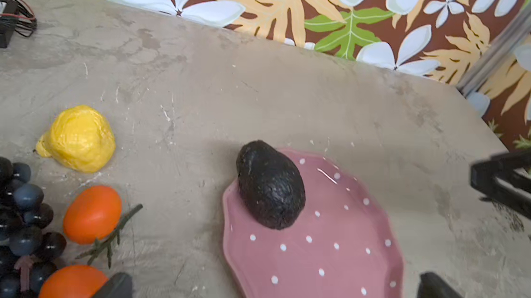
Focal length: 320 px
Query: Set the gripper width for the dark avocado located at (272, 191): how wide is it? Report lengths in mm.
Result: It measures about 58 millimetres.
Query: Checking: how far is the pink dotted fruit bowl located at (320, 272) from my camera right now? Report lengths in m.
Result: Approximately 0.306 metres.
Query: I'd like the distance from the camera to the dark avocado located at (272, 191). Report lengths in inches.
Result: It's 11.3 inches away.
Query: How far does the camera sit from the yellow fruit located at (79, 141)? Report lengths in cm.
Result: I'd estimate 26.5 centimetres.
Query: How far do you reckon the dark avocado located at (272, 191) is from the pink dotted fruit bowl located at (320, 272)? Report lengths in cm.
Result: I get 9.2 centimetres.
